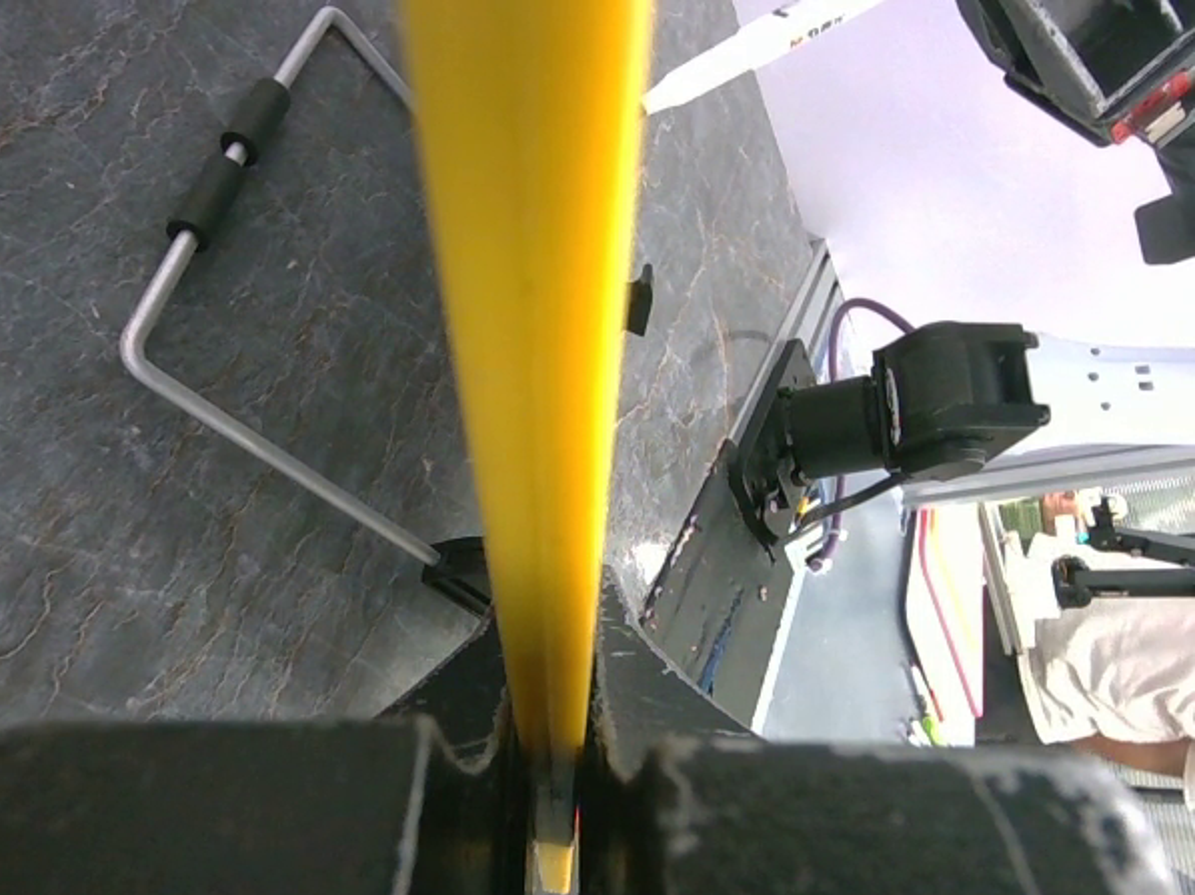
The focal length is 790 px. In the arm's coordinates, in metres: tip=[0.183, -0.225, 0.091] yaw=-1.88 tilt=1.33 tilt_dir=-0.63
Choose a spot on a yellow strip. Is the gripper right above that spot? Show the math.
Yellow strip: at (525, 85)
Where the gripper would land: (275, 624)
Gap right in the image ≈ -0.095 m (measured parallel to the ground, though from here the point appears right of the landing spot)
Gap up in the image ≈ 0.001 m
Image right, in the arm's axes = (cos(yaw), sin(yaw)) = (cos(-1.88), sin(-1.88)) = (-0.304, -0.953)
Image up, in the arm's axes = (-sin(yaw), cos(yaw)) = (0.953, -0.304)
Move = gap right · image right + gap up · image up = -0.095 · (-0.304, -0.953) + 0.001 · (0.953, -0.304) = (0.030, 0.090) m
Target = tip + move = (0.183, -0.225) + (0.030, 0.090) = (0.213, -0.135) m
Distance to move = √(0.030² + 0.090²) = 0.095 m
Lined up (within 0.02 m)? 0.095 ≥ 0.02, so no
